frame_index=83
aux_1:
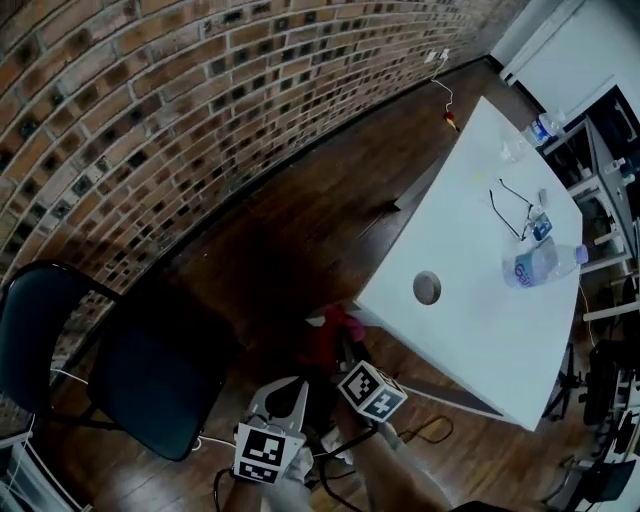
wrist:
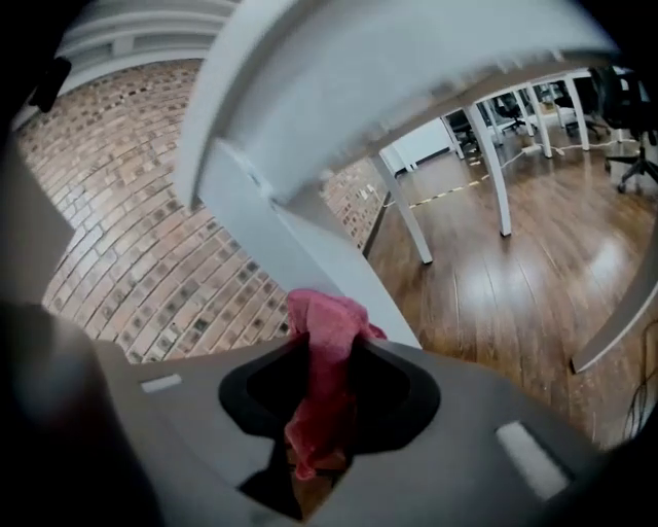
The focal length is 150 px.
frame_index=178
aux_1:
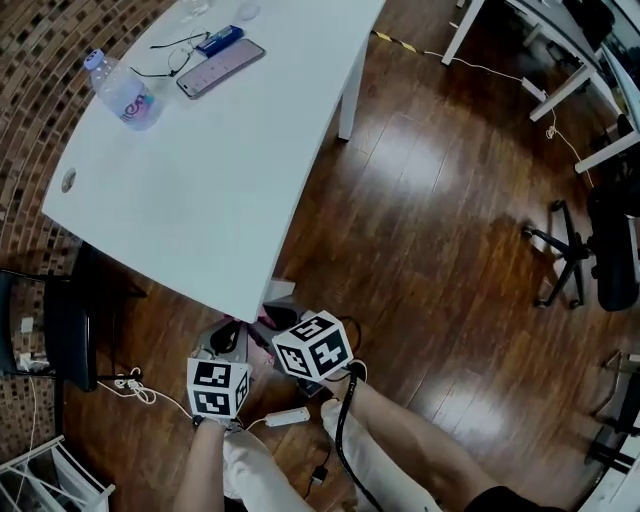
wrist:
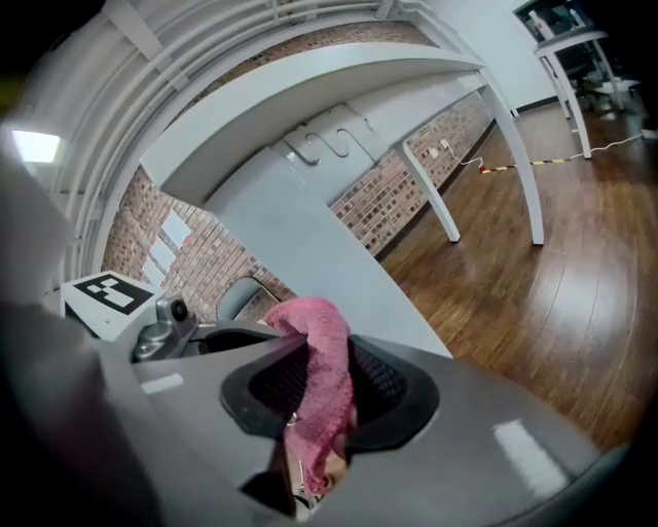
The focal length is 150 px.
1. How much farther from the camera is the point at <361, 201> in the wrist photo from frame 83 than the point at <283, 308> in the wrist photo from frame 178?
1.459 m
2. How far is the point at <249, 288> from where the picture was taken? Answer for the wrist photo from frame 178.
1.040 m
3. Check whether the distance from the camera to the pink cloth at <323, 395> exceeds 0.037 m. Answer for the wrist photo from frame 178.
yes
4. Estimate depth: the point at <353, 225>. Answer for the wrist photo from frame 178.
1.268 m
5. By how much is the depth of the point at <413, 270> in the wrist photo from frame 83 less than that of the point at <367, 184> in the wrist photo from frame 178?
0.306 m
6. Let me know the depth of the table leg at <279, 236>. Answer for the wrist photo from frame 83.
0.085 m
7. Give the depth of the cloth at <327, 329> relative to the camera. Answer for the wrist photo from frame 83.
0.089 m
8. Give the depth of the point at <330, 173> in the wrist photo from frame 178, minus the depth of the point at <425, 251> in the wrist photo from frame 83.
-0.755 m
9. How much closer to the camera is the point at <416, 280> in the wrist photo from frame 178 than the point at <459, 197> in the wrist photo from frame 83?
0.242 m
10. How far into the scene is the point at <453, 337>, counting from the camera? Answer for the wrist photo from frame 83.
0.495 m
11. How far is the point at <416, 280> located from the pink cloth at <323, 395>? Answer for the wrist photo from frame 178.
0.990 m
